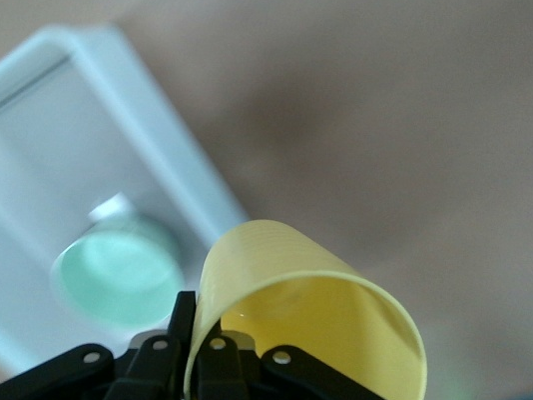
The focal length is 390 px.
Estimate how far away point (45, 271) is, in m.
0.425
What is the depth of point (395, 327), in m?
0.150
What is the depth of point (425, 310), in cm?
41.9
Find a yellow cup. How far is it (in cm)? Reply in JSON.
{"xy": [326, 308], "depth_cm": 19.4}
